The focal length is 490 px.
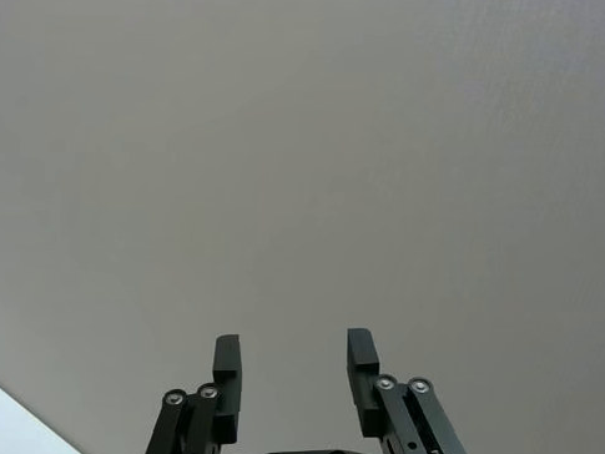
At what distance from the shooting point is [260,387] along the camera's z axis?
300mm

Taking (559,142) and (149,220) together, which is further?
(149,220)

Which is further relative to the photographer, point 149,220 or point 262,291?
point 149,220

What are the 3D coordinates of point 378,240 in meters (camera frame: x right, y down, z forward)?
(0.042, 0.007, 0.275)

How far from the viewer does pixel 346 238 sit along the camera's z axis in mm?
282

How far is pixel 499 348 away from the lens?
0.25 meters

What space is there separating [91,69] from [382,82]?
21.8 centimetres

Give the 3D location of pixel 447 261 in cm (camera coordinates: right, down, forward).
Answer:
(7.6, 1.8, 26.2)

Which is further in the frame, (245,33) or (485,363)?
(245,33)

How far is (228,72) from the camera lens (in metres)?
0.31

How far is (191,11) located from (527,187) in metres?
0.24

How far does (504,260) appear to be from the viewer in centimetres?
25.1

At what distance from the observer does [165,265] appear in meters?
0.33

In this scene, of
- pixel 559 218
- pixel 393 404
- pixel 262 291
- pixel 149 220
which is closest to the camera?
pixel 393 404

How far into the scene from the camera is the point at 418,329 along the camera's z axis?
0.874ft

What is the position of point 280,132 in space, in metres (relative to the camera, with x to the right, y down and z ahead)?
(-0.014, -0.058, 0.299)

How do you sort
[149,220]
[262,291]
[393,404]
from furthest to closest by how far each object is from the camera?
[149,220], [262,291], [393,404]

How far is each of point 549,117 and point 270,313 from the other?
0.18 m

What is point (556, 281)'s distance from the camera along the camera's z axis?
0.24 meters

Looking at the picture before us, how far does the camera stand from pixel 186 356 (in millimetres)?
320

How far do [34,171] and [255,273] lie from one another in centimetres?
20.6

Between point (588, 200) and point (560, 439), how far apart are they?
11.5cm

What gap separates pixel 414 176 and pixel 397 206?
0.02m
